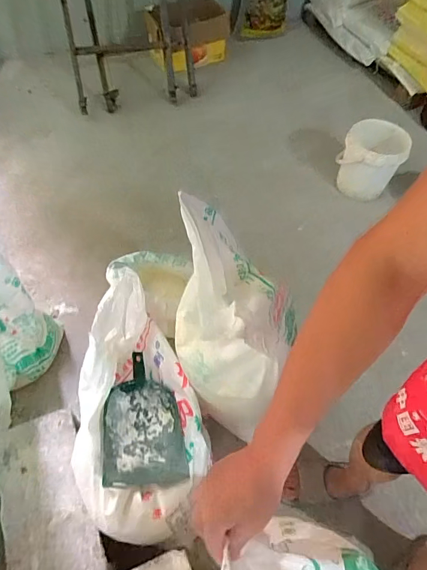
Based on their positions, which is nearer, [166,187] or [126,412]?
[126,412]

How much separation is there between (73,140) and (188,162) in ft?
1.97

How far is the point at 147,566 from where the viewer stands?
825 millimetres

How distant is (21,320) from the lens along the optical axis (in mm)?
1115

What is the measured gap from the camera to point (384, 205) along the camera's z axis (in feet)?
5.97

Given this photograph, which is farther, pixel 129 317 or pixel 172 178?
pixel 172 178

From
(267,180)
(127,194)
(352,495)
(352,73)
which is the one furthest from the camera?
(352,73)

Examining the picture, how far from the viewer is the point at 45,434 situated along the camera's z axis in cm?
95.3

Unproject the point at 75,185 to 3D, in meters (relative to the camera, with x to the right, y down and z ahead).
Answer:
(-0.706, -0.507, 1.945)

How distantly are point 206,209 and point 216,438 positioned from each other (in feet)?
2.46

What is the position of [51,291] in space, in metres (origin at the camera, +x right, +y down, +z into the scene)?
(-0.616, 0.024, 1.446)

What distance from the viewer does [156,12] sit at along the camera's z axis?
2306mm

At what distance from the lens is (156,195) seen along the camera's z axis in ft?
6.77

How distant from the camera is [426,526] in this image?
1.03 metres

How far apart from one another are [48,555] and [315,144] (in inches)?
76.82

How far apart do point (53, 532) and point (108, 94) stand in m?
1.97

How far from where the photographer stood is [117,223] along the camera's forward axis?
1588 mm

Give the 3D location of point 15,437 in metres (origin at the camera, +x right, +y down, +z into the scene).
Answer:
(-0.488, 0.375, 0.939)

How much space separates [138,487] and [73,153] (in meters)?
1.65

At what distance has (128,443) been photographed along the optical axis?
0.90 m

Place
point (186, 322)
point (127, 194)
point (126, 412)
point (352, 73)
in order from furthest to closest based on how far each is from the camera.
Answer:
point (352, 73) > point (127, 194) > point (126, 412) > point (186, 322)

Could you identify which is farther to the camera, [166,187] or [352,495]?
[166,187]

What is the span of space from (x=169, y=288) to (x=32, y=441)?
1.852 ft
